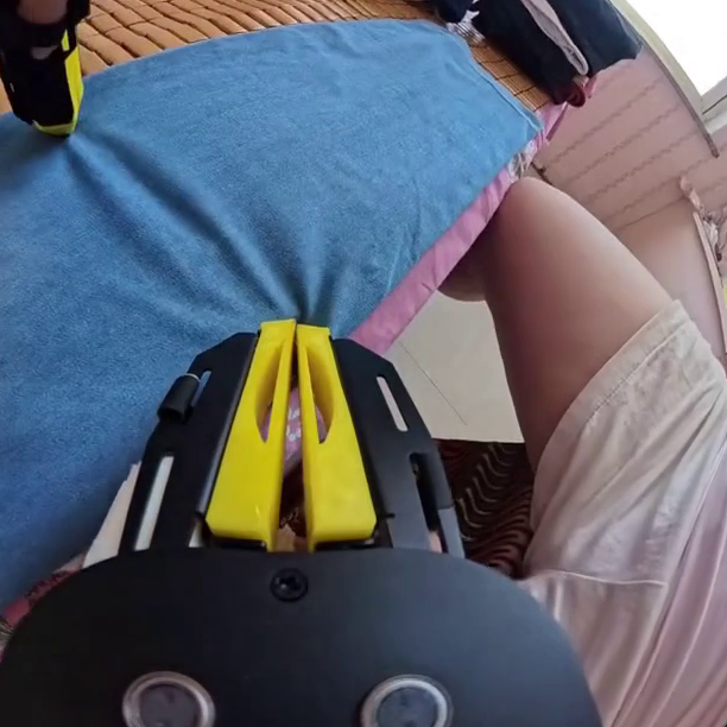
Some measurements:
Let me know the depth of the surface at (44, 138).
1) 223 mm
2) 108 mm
2
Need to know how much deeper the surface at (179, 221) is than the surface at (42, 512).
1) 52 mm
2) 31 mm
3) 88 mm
1
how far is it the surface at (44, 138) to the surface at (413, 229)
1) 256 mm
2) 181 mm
1
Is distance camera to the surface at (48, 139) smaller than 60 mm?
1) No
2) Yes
1
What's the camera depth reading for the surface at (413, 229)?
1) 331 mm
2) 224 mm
2
